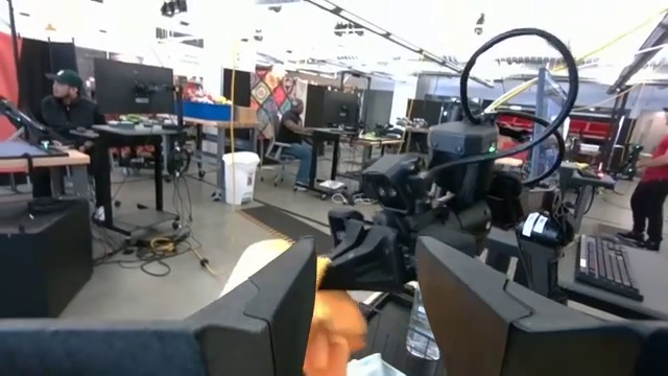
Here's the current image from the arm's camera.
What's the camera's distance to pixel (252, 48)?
550.5 cm

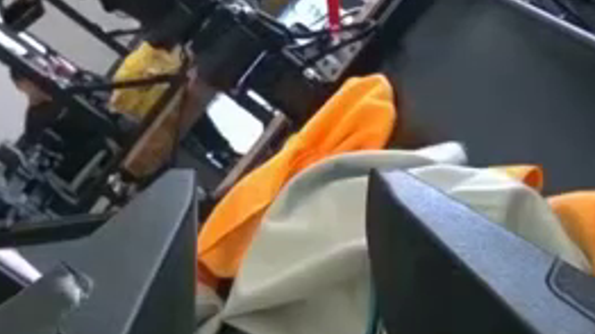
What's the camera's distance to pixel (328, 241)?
38.4 cm

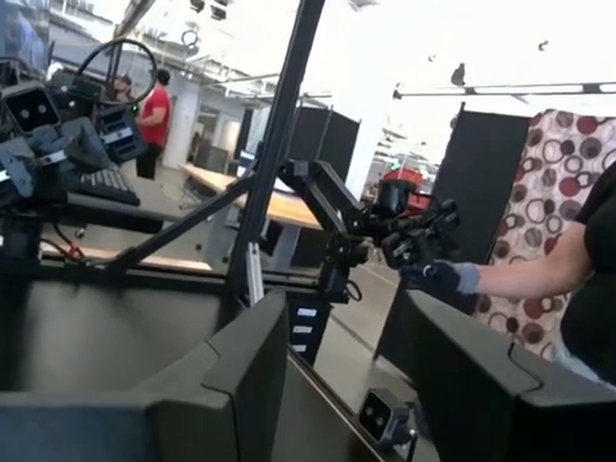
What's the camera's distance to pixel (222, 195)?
76.9 cm

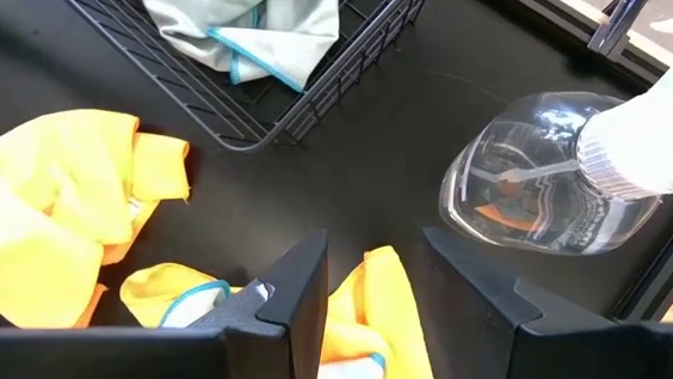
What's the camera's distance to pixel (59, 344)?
3.4 cm

